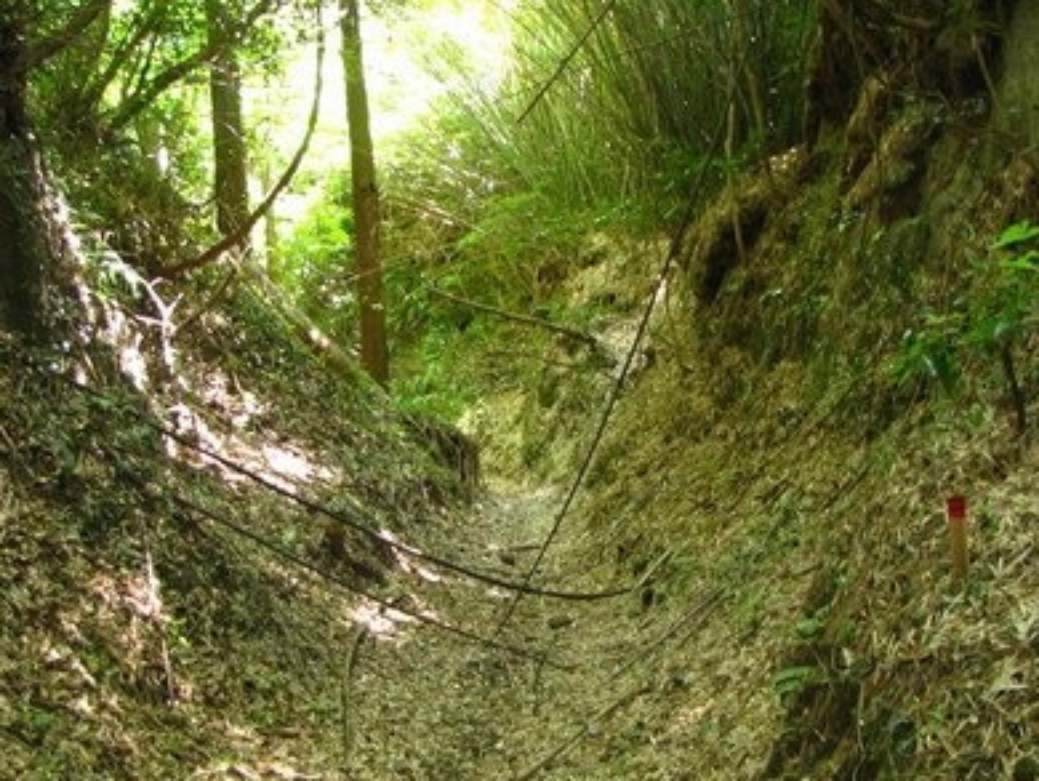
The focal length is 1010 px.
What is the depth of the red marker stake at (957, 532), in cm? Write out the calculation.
Endpoints: (955, 494), (959, 579)
True size ≈ 22.2 cm
Apparent size = √((959 − 955)² + (579 − 494)²) = 85 px
Depth = focal length × true size / apparent size = 1010 × 22.2 / 85 = 263.8 cm
